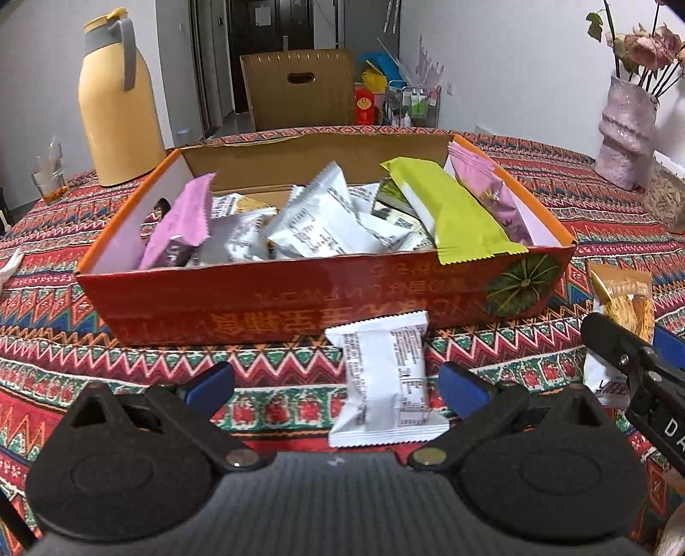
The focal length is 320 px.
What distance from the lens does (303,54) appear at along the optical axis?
2.961ft

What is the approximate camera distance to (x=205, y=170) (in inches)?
13.12

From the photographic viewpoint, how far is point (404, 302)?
0.18m

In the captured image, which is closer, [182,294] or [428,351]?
[182,294]

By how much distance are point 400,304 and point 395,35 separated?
306.1 centimetres

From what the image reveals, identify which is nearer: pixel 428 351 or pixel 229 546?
pixel 229 546

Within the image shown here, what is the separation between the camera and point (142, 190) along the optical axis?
0.766 ft

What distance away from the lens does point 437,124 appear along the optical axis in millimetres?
1799

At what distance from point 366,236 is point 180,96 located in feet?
10.14

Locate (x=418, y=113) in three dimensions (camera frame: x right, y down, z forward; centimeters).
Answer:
(48.1, -102.4, 165.8)

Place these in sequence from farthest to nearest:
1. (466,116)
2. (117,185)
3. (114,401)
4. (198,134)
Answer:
(198,134)
(466,116)
(117,185)
(114,401)

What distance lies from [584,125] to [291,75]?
96.9cm

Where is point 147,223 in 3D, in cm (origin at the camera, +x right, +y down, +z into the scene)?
(-22.5, -7.4, 32.6)

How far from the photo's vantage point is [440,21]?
1.39 m

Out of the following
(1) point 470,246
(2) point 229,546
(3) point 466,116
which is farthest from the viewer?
(3) point 466,116

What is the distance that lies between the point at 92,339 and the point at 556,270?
349 millimetres

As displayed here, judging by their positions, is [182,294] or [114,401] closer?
[114,401]

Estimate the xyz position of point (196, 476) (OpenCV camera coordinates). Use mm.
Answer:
(-27, 37, 50)

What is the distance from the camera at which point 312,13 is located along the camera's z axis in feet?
10.42

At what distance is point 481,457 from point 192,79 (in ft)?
11.60

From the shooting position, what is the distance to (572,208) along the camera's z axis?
0.35 meters

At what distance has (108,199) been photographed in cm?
39.2

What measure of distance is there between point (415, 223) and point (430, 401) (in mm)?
118
